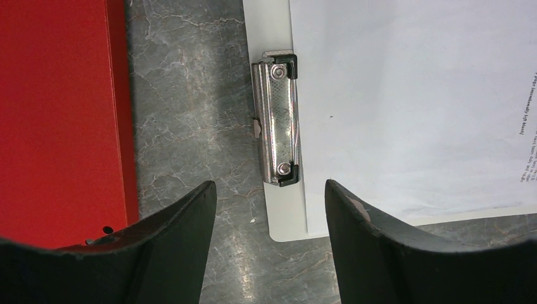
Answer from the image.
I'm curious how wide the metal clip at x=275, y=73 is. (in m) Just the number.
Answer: 0.031
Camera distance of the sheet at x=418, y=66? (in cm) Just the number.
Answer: 18.7
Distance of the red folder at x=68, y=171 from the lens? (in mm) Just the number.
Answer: 184
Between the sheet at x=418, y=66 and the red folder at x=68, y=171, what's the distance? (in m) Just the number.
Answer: 0.250
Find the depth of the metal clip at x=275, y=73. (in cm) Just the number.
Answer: 18.1
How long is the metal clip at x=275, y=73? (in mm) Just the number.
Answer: 95
